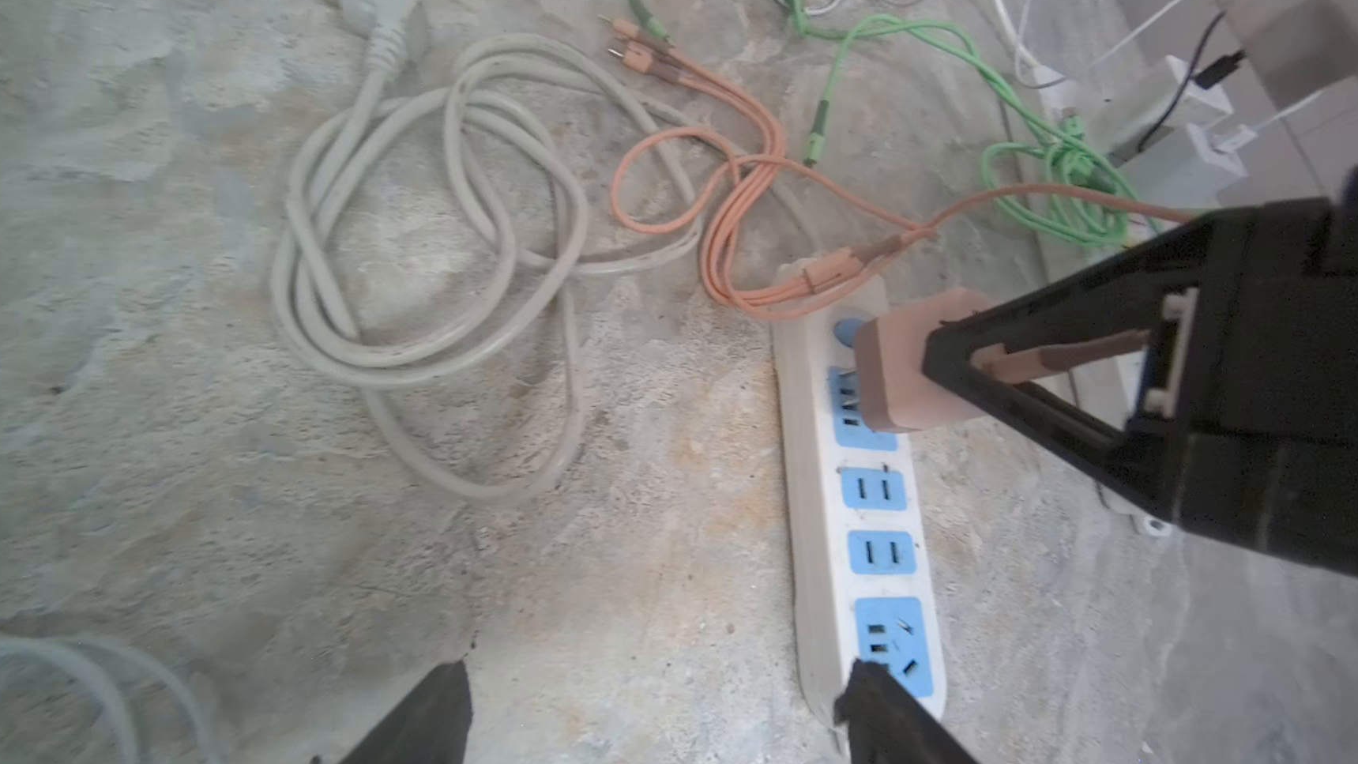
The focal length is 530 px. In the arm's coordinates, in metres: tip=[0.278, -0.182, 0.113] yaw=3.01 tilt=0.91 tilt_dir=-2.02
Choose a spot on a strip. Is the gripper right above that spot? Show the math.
Strip: at (860, 504)
Where the gripper would land: (555, 642)
Gap right in the image ≈ 0.114 m
Gap up in the image ≈ 0.045 m
Image right, in the arm's axes = (cos(yaw), sin(yaw)) = (cos(3.01), sin(3.01)) = (-0.991, 0.131)
Image up, in the arm's axes = (-sin(yaw), cos(yaw)) = (-0.131, -0.991)
Move = gap right × image right + gap up × image up = 0.114 × (-0.991, 0.131) + 0.045 × (-0.131, -0.991) = (-0.119, -0.030) m
Goal = tip + move = (0.278, -0.182) + (-0.119, -0.030) = (0.159, -0.212) m
Length of the move = √((-0.119)² + (-0.030)²) = 0.123 m
Lined up (within 0.02 m)? 0.123 ≥ 0.02, so no
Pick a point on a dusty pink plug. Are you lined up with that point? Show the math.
Dusty pink plug: at (903, 366)
Where the gripper would land: (555, 642)
Gap right in the image ≈ 0.116 m
Gap up in the image ≈ 0.090 m
Image right, in the arm's axes = (cos(yaw), sin(yaw)) = (cos(3.01), sin(3.01)) = (-0.991, 0.131)
Image up, in the arm's axes = (-sin(yaw), cos(yaw)) = (-0.131, -0.991)
Move = gap right × image right + gap up × image up = 0.116 × (-0.991, 0.131) + 0.090 × (-0.131, -0.991) = (-0.127, -0.074) m
Goal = tip + move = (0.278, -0.182) + (-0.127, -0.074) = (0.151, -0.256) m
Length of the move = √((-0.127)² + (-0.074)²) = 0.147 m
Lined up (within 0.02 m)? 0.147 ≥ 0.02, so no
